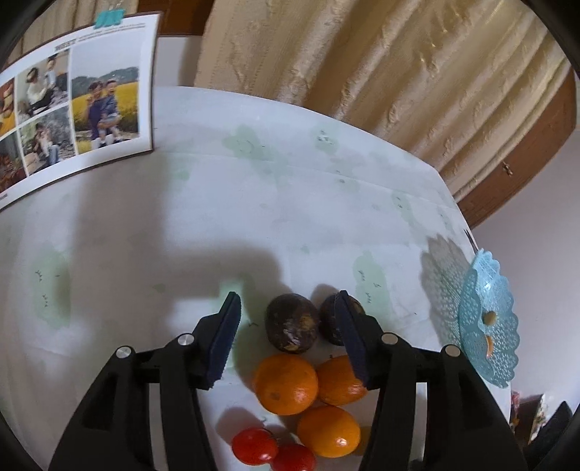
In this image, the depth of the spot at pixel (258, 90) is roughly 42.6 cm.
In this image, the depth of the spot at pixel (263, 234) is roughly 18.3 cm.
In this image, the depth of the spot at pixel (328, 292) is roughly 17.8 cm.
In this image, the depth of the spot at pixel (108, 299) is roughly 11.0 cm.
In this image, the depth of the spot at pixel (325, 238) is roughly 20.6 cm.
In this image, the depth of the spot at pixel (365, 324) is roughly 8.5 cm.
